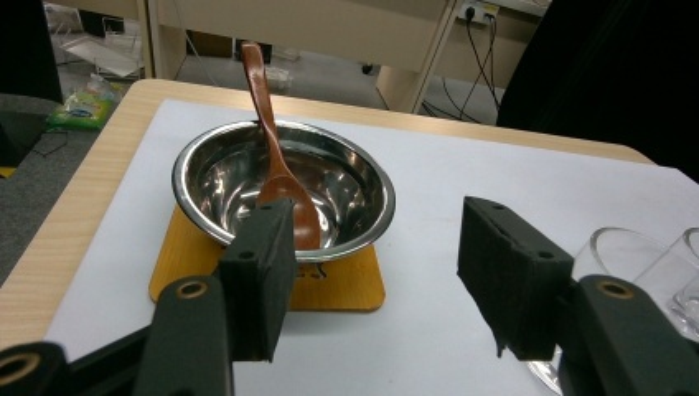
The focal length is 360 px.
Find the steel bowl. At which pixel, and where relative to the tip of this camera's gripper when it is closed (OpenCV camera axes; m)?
(216, 177), offset (-0.099, -0.022, 0.130)

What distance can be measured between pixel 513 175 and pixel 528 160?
0.056 m

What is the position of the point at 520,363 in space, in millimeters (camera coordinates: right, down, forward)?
(107, 103, 221)

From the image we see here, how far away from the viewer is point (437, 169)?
0.374m

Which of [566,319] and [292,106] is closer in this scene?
[566,319]

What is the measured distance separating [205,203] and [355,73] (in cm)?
238.5

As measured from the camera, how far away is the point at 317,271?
234 mm

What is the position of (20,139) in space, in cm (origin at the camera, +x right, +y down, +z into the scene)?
(-107.5, -19.5, 116.3)

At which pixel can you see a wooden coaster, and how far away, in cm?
(347, 286), 23.0 cm

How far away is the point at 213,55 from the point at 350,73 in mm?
872

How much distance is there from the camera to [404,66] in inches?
66.73

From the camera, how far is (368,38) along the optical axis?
61.64 inches

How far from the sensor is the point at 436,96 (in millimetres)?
2367

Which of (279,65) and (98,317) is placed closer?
(98,317)

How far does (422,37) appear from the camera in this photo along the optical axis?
5.260ft

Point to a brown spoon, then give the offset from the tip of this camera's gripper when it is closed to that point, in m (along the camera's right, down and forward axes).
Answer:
[276,169], offset (-0.060, -0.028, 0.136)

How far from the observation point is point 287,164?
0.274 meters

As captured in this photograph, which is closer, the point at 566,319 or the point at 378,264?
the point at 566,319

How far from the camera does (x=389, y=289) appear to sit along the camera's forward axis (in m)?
0.241

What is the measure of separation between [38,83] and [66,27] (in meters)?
0.997
